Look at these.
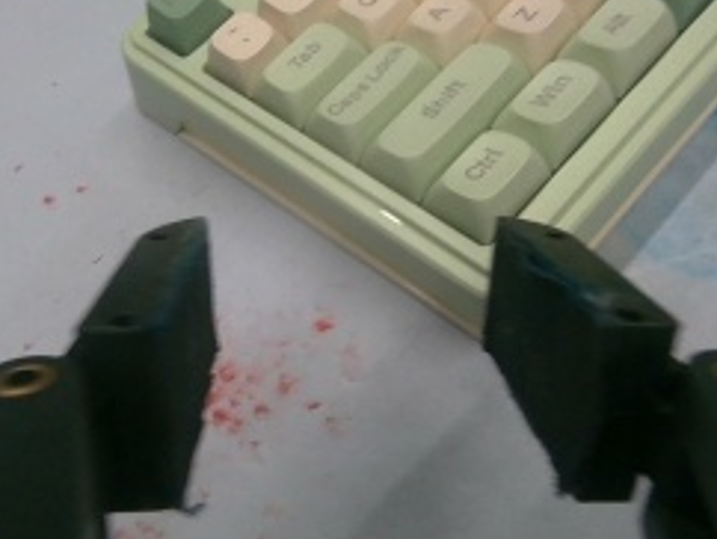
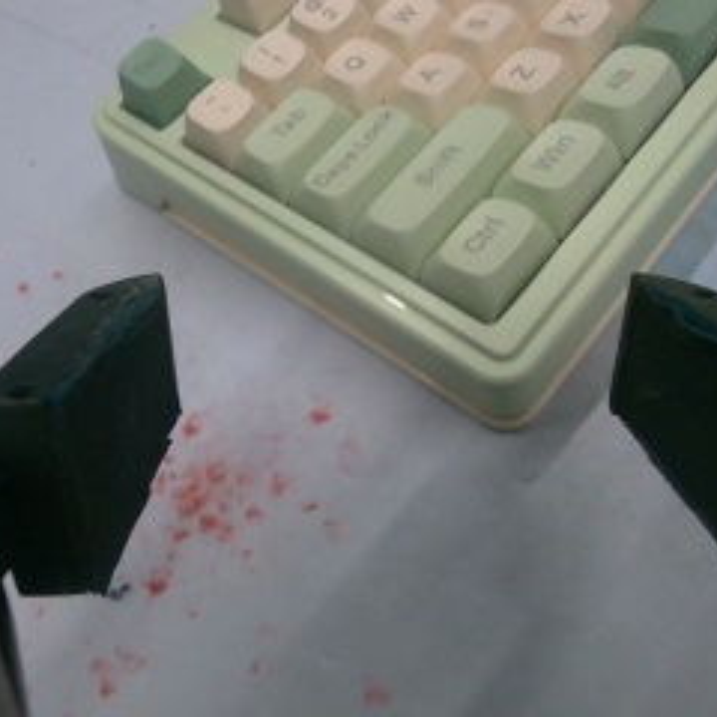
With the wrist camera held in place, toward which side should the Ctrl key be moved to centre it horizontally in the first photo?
Right
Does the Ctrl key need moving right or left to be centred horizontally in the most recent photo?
Left
